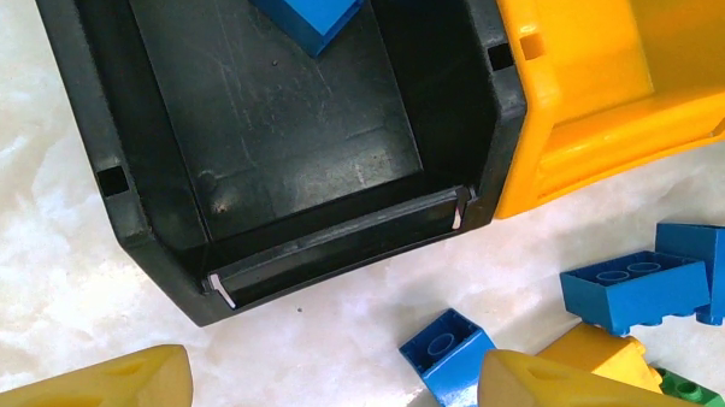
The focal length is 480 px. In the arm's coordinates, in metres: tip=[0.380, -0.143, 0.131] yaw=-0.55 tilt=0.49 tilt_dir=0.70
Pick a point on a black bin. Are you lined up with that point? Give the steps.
Black bin: pixel (281, 123)
Where the gripper would land: (298, 293)
Offset right in the picture ≈ -0.005 m
Offset up in the picture ≈ 0.067 m
Picture right, in the arm's axes = (cos(yaw), sin(yaw)) = (cos(-0.55), sin(-0.55)) = (0.853, -0.523)
Picture up, in the arm's axes = (-sin(yaw), cos(yaw)) = (0.523, 0.853)
Move = offset right * picture right + offset up * picture up = -0.005 * (0.853, -0.523) + 0.067 * (0.523, 0.853) = (0.031, 0.060) m
Target = tip + move = (0.380, -0.143) + (0.031, 0.060) = (0.411, -0.083) m
Distance to move = sqrt(0.031^2 + 0.060^2) = 0.068 m
Lined up (within 0.02 m)? 0.068 >= 0.02, so no
